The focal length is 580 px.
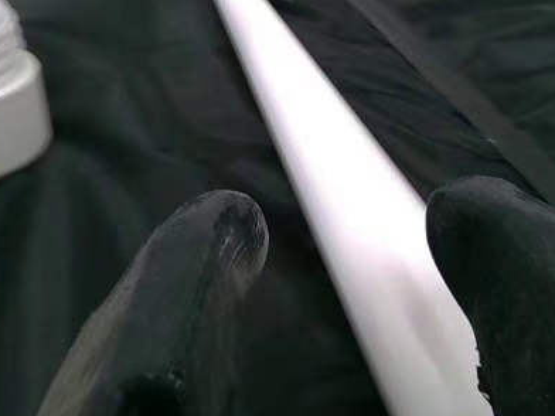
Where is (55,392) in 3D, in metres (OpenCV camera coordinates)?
(-0.024, 0.020, 0.064)

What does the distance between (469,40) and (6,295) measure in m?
0.255

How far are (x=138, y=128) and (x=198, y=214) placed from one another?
0.504 ft

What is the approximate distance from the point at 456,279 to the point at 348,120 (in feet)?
0.359

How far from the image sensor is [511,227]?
7.5 cm

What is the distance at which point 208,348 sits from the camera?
0.217 feet

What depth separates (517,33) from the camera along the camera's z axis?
0.309m

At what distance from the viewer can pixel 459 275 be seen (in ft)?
0.297

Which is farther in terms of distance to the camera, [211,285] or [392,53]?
[392,53]

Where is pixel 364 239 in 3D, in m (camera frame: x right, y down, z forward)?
(0.023, 0.008, 0.150)

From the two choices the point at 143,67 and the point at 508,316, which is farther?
the point at 143,67

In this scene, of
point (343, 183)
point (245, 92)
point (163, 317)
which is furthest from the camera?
point (245, 92)

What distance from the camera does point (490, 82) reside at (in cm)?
26.3

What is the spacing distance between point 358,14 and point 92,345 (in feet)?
0.974

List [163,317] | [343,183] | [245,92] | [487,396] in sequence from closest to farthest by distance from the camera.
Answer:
[163,317] < [487,396] < [343,183] < [245,92]

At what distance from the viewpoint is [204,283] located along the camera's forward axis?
0.227ft

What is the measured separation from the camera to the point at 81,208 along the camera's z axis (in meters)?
0.194

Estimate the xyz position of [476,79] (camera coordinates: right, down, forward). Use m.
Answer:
(0.095, -0.061, 0.264)

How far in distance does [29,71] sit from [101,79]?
0.159 ft

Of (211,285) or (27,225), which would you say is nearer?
(211,285)

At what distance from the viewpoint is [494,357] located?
3.08 inches

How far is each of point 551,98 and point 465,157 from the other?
0.074m

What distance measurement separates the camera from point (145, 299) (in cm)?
6.7
